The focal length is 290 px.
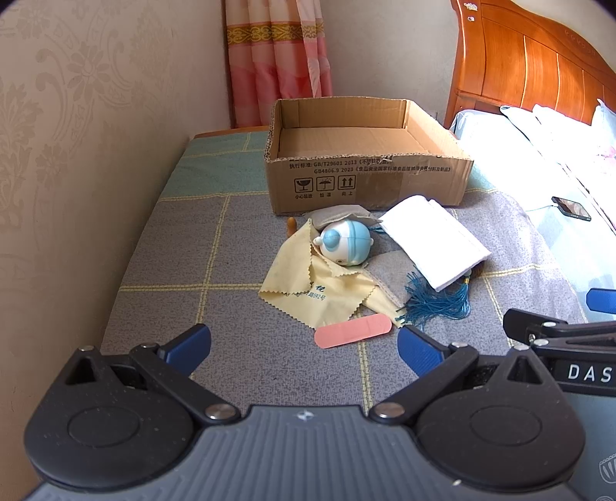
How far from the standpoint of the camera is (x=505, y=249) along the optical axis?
0.982 feet

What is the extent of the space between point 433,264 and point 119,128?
15.86 inches

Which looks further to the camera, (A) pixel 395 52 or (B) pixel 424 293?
(A) pixel 395 52

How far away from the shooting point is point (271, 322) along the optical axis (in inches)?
9.95

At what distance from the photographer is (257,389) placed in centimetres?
21.1

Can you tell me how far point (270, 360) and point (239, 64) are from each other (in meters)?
0.858

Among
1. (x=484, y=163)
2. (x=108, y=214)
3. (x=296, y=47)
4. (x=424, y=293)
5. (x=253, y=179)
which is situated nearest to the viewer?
(x=424, y=293)

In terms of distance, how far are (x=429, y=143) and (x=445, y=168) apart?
14.0 cm

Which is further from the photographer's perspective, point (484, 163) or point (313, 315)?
point (484, 163)

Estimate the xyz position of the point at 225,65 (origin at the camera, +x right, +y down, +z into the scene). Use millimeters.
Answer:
(-248, -604, 723)

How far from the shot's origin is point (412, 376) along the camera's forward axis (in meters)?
0.212

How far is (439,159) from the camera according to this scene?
0.956 feet

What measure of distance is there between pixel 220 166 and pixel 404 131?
345 mm

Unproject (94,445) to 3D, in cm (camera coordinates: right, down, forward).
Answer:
(-4.4, 3.9, 3.8)

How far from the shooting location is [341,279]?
0.898ft

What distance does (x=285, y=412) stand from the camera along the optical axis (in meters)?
0.059

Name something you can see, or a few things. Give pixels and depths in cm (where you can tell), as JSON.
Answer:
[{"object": "folded white towel", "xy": [435, 239], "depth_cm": 26.0}, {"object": "blue-white round toy", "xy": [347, 245], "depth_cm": 26.0}, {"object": "grey pouch", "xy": [339, 214], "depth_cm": 28.6}, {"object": "phone", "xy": [572, 208]}, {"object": "pink plaster", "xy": [352, 330], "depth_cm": 24.0}, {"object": "blue tassel", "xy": [439, 301], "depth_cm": 24.7}]

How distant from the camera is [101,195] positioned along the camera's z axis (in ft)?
0.884
